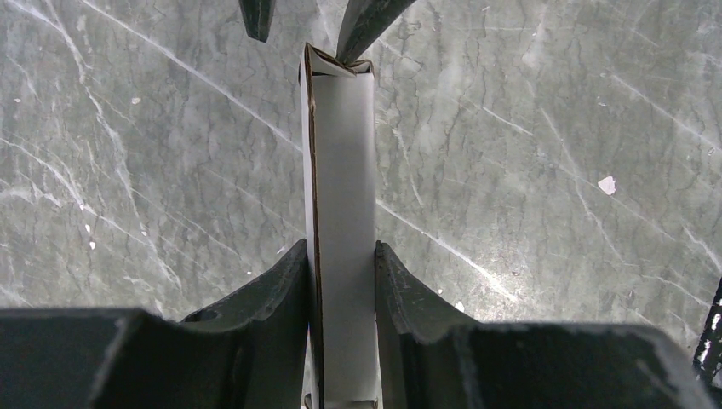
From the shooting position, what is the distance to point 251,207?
21.7 centimetres

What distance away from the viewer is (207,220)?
220 millimetres

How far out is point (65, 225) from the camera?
0.745ft

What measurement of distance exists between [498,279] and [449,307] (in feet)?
0.458

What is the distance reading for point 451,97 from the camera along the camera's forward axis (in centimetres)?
20.2

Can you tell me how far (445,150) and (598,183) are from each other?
0.281ft

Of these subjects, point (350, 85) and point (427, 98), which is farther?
point (427, 98)

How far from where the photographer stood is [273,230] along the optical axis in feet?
0.713

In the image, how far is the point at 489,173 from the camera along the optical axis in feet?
0.672

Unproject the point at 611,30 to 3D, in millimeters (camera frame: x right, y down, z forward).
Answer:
(134, -94, 193)

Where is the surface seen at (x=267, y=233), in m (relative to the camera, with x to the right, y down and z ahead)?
(-0.055, 0.015, 0.218)

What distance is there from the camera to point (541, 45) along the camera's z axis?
0.644 feet

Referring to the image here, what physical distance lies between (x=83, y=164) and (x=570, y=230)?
0.950ft

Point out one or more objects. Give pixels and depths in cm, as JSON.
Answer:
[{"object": "paper box", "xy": [345, 170], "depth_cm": 12.6}]

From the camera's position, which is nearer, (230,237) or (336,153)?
(336,153)

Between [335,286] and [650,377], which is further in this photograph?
[335,286]

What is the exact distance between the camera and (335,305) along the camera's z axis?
0.125 m

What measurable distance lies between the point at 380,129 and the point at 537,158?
8.8 cm
